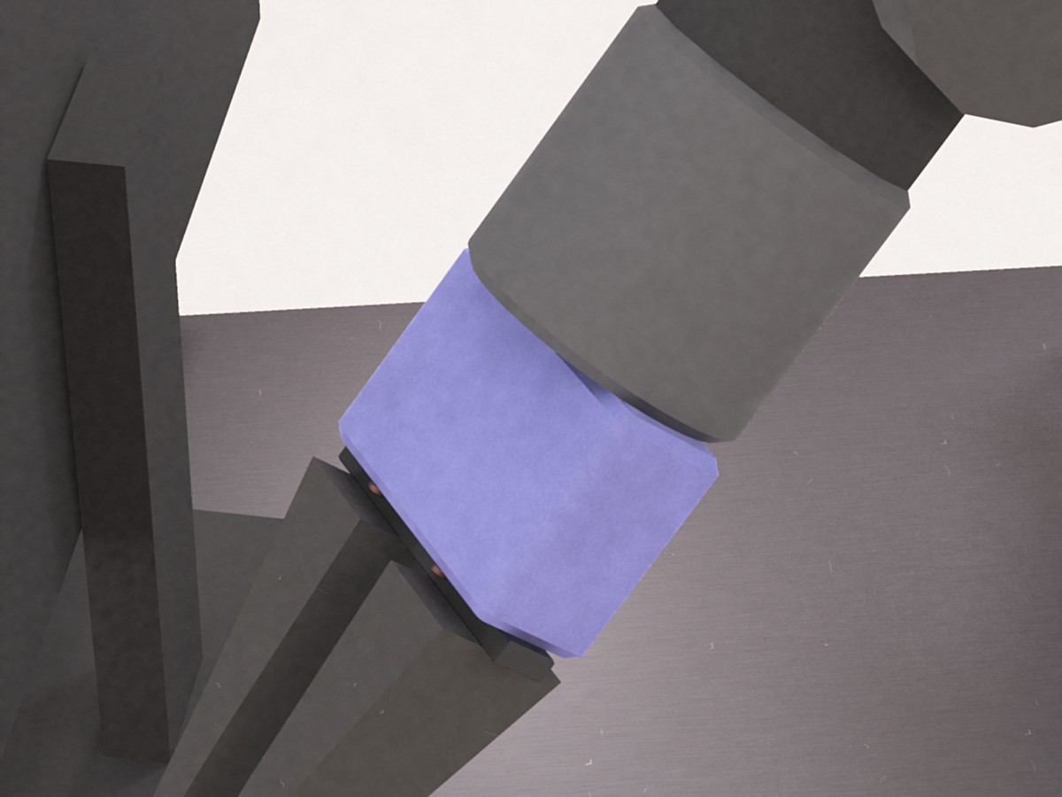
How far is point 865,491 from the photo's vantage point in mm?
1439

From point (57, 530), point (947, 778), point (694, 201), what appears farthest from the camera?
point (947, 778)

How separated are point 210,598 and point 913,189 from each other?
1318 millimetres

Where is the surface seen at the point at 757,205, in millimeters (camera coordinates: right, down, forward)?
(46, -40, 739)

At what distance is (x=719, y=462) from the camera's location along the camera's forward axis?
1.45 m

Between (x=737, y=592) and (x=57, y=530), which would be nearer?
(x=57, y=530)

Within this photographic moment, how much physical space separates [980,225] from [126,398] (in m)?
1.46

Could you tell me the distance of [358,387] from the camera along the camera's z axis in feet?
4.87

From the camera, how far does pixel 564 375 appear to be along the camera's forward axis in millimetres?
761

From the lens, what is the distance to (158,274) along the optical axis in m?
1.20

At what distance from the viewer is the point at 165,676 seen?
4.207 ft

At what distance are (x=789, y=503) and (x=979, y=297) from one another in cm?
15.8

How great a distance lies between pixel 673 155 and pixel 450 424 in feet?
0.28

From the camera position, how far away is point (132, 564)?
1.25m

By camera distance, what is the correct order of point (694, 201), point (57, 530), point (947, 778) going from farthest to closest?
point (947, 778), point (57, 530), point (694, 201)

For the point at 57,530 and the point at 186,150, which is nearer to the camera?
the point at 57,530

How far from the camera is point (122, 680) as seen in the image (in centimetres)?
128.3

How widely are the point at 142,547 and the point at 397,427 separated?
459 mm

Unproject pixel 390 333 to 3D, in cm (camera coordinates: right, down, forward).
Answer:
(-5.9, -2.7, 151.2)

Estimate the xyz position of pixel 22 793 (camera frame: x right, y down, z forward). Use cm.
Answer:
(-18.3, 14.2, 129.6)

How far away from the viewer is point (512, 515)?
0.76 metres

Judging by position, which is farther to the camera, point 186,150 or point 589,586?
point 186,150
